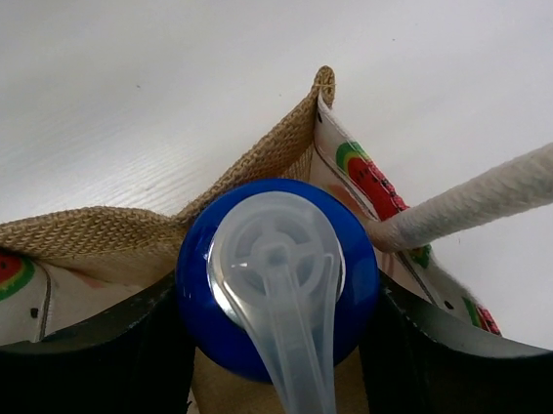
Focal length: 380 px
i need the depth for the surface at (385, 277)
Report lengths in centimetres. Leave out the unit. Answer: 11.9
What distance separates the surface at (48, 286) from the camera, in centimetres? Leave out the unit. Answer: 13.0
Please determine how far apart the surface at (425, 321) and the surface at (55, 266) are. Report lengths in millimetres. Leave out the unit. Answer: 119
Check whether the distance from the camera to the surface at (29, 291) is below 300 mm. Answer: yes
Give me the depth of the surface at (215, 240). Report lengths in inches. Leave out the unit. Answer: 3.7
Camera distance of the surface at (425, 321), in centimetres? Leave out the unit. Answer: 8.6
